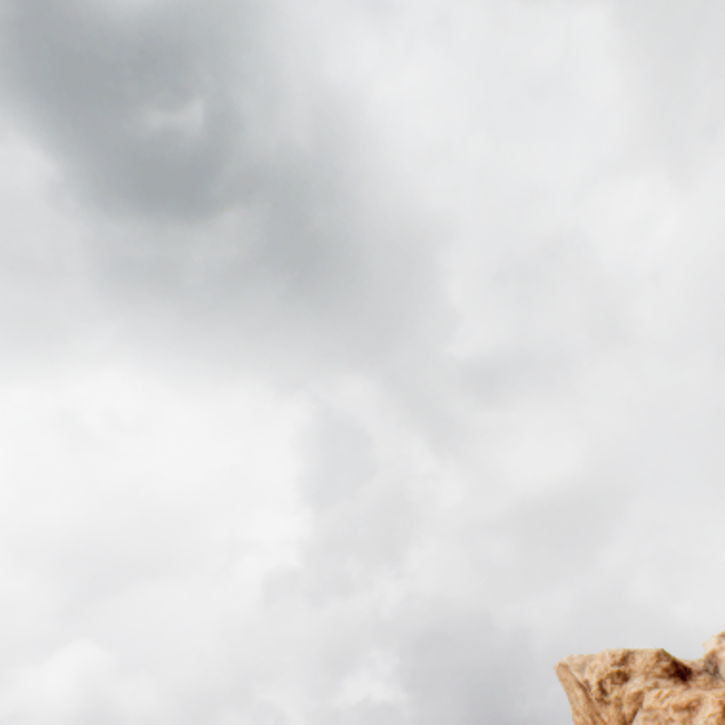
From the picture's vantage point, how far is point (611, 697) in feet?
174

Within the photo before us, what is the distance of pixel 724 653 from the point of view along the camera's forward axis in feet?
179

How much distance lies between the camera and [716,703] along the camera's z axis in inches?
1655

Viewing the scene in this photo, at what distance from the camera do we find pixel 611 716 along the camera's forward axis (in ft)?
172

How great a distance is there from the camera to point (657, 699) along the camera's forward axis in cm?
4796

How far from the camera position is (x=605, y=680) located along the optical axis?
54.4 m

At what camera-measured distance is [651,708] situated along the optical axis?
157 feet

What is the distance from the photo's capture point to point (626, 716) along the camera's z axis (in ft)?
169
